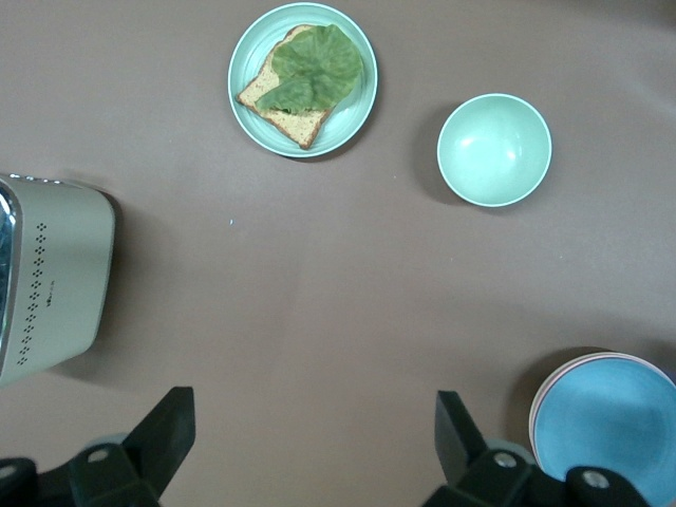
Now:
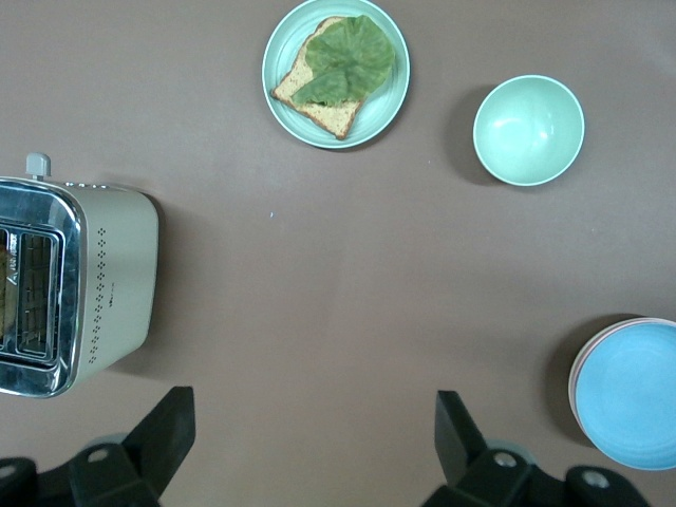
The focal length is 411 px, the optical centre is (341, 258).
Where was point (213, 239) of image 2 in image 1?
[170, 243]
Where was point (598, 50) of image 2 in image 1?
[570, 73]
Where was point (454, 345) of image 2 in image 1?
[412, 369]
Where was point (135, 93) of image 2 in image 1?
[101, 90]
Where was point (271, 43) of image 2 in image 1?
[240, 47]
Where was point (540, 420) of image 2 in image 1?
hidden
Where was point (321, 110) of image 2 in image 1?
[286, 118]
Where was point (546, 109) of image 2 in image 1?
[515, 129]
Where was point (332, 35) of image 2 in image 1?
[300, 43]
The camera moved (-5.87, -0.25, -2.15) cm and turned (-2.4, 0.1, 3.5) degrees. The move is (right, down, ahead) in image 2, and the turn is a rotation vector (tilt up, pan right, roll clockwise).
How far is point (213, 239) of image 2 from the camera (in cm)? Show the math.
Same point in image 1: (170, 243)
Lens distortion: small
With the camera's turn undone = (170, 243) rotated by (2.4, -0.1, -3.5) degrees = (168, 236)
Parallax in x = 168 - 213 = -45 px
Pixels from centre = 168 - 341 = -173 px
Depth = (focal length × move right - pixels from centre × move ahead) / parallax = (411 × (-5.87) - (-173) × (-2.15)) / (-45) = (-2412.57 - 371.95) / (-45) = -2784.52 / (-45) = 61.9 cm
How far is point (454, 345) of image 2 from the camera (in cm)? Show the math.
Same point in image 1: (412, 369)
Lens distortion: small
With the camera's turn undone = (412, 369) rotated by (2.4, -0.1, -3.5) degrees = (417, 346)
Parallax in x = 417 - 454 = -37 px
Pixels from centre = 417 - 341 = 76 px
Depth = (focal length × move right - pixels from centre × move ahead) / parallax = (411 × (-5.87) - 76 × (-2.15)) / (-37) = (-2412.57 - (-163.4)) / (-37) = -2249.17 / (-37) = 60.8 cm
